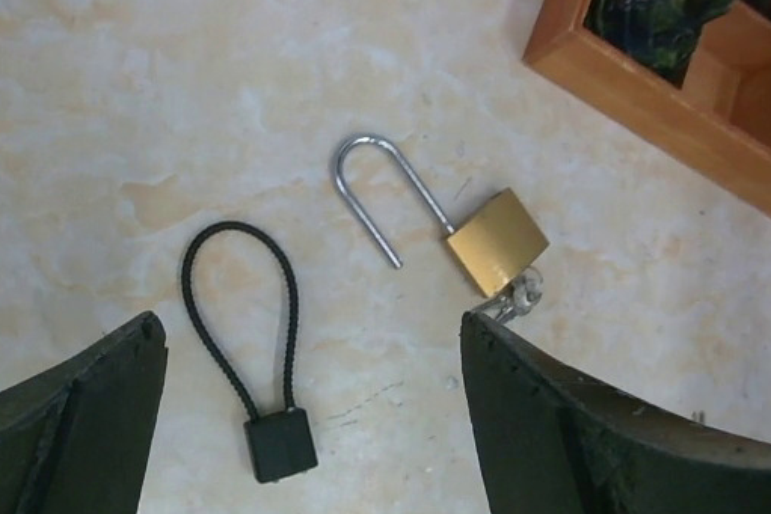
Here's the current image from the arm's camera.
To guide a person at the camera from the brass padlock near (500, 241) to the black tag near (281, 440), do I say go right or left?
Answer:
left
Would a left-to-right scan of this photo reach the brass padlock before the black tag near (281, 440)?
Answer:
no
